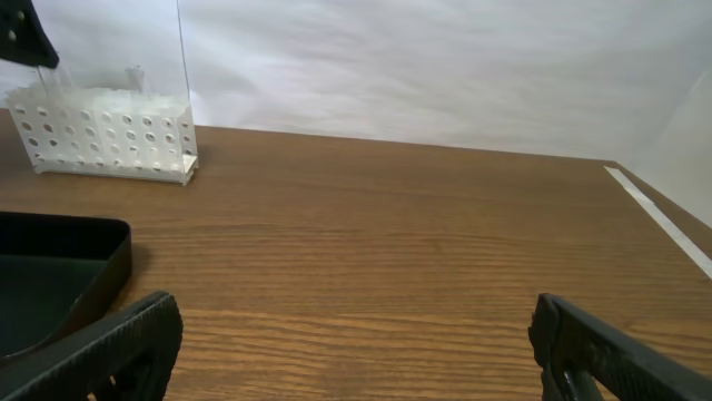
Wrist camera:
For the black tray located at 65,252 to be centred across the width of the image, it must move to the right.
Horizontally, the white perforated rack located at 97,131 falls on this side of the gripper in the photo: left
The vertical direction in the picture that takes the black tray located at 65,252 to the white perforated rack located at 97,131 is up.
